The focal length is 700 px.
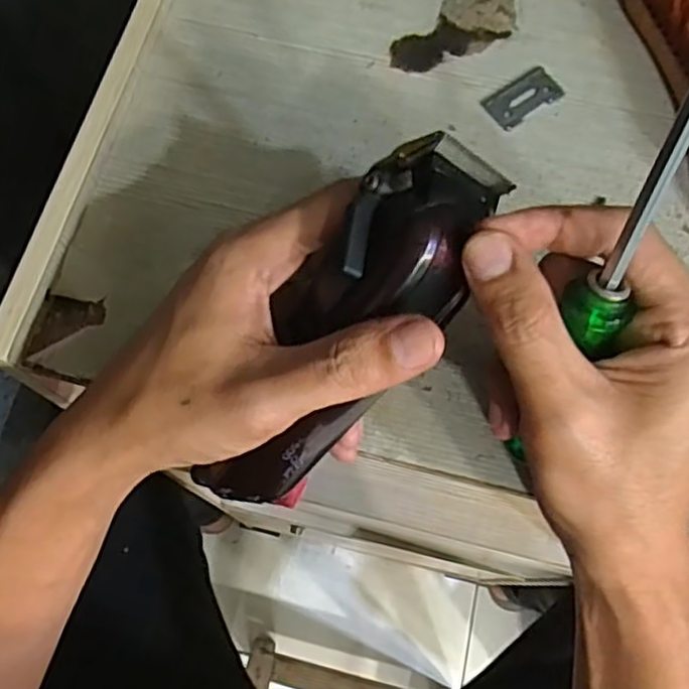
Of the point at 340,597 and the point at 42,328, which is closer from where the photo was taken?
the point at 42,328

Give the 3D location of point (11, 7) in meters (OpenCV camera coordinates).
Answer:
(-0.279, -0.282, 0.582)

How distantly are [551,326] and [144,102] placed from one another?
0.246m

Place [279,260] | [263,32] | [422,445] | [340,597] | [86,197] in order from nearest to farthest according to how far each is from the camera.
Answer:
1. [279,260]
2. [422,445]
3. [86,197]
4. [263,32]
5. [340,597]

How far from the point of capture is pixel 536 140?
0.356m

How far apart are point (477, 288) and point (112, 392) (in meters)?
0.137

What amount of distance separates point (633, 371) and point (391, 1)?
261mm

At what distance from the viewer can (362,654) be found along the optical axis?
1.091m

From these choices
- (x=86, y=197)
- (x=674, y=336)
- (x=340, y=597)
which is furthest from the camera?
(x=340, y=597)

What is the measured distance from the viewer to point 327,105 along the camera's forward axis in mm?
364

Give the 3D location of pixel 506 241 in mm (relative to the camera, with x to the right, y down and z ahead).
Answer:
(53, -34, 229)

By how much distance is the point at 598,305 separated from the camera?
228 millimetres

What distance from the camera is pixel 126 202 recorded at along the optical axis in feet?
1.127

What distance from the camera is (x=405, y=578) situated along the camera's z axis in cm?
112.4

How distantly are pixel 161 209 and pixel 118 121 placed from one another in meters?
0.053

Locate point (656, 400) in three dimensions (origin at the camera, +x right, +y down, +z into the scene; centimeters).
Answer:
(10.1, 1.8, 22.4)

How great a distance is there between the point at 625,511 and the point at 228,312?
0.498 ft

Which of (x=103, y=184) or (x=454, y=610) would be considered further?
(x=454, y=610)

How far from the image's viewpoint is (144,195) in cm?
34.5

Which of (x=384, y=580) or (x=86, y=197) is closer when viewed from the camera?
(x=86, y=197)

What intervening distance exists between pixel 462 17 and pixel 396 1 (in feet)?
0.124

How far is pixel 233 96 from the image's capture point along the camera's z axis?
14.33 inches

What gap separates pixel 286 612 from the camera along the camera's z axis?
1.105 metres
